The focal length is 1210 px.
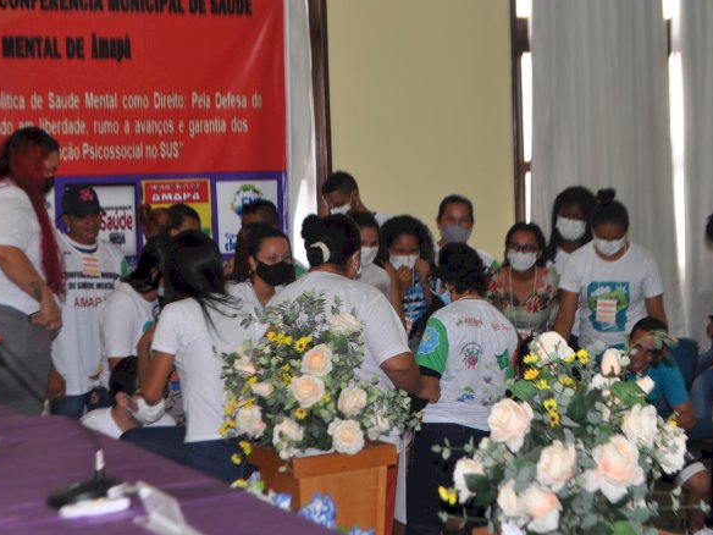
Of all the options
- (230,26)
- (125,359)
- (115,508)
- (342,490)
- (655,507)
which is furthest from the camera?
(230,26)

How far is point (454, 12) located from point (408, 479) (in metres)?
3.86

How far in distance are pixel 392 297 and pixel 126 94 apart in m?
2.11

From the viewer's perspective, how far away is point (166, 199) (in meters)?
6.59

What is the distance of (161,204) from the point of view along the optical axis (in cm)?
657

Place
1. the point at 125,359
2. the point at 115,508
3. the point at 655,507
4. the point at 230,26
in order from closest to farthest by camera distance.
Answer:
1. the point at 115,508
2. the point at 655,507
3. the point at 125,359
4. the point at 230,26

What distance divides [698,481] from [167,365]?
2.48 m

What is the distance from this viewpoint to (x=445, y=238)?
239 inches

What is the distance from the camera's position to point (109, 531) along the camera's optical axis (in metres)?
1.87

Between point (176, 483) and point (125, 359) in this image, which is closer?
point (176, 483)

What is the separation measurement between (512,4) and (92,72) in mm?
2683

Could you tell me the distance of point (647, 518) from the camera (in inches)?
94.0

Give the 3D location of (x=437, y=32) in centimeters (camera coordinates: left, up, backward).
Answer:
(-49, 143, -734)

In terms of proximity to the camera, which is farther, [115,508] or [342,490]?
[342,490]

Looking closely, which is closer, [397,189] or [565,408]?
[565,408]

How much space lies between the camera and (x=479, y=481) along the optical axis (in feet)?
8.01

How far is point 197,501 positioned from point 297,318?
1605 mm

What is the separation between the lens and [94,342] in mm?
5612

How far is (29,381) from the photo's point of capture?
14.6ft

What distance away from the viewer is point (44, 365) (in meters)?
4.74

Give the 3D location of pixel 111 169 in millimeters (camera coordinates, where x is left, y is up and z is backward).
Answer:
(1307, 525, -6496)

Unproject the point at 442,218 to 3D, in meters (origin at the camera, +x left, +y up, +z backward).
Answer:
(-0.43, 0.25, -6.02)

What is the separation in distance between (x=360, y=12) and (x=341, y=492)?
13.8ft
